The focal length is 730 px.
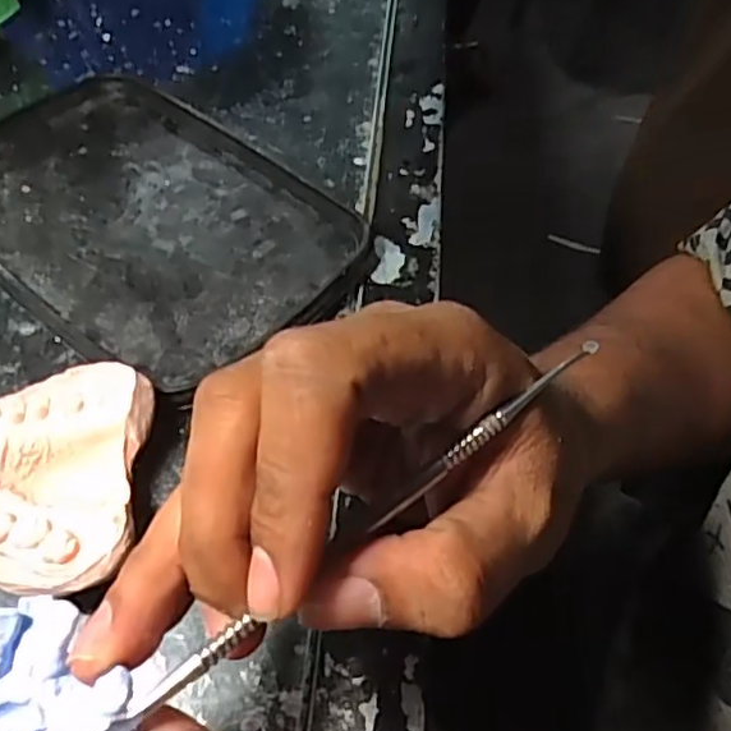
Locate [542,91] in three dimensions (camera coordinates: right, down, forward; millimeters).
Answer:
(405, -628, 1638)

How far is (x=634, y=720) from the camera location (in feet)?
1.072

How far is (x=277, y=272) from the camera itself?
29.4cm

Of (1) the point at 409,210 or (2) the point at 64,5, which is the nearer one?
(1) the point at 409,210

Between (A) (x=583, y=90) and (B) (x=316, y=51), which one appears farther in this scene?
(A) (x=583, y=90)

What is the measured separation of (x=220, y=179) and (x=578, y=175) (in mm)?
1468

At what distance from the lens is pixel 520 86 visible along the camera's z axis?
1660mm

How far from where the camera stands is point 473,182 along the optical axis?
1.607 metres

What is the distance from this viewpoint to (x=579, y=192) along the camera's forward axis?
1.646 metres

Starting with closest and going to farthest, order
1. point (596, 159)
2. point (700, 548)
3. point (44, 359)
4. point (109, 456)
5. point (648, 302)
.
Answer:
point (109, 456) → point (44, 359) → point (700, 548) → point (648, 302) → point (596, 159)

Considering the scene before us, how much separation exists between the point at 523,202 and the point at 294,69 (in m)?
1.347

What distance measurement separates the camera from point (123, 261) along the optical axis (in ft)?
0.981

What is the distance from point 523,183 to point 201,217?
1.438m

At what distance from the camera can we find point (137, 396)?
0.234 metres

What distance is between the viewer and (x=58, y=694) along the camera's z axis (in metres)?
0.144

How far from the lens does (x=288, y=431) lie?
0.137m

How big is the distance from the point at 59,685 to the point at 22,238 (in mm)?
213

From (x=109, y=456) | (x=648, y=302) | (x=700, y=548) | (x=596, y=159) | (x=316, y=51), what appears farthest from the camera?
(x=596, y=159)

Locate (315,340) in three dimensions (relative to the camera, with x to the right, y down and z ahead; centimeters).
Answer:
(-1.0, -0.5, 13.8)

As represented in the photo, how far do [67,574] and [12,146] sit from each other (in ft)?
0.734

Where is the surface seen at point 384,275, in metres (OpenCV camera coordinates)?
(0.008, -0.038, 0.301)

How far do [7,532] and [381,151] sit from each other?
0.765 ft

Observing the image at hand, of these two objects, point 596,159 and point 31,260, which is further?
point 596,159
